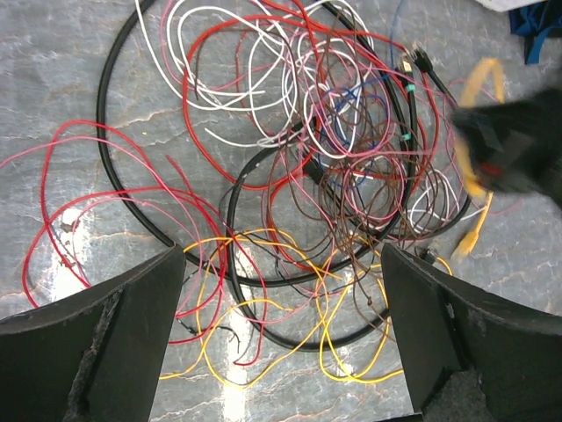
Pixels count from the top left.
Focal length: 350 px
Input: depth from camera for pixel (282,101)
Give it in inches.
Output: approx. 13 inches
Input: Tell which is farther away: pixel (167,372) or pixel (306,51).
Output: pixel (306,51)
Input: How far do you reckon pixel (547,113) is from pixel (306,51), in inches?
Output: approx. 8 inches
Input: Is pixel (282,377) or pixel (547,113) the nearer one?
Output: pixel (547,113)
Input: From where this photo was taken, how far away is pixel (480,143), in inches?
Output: approx. 11 inches
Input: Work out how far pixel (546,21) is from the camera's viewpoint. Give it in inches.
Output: approx. 17 inches
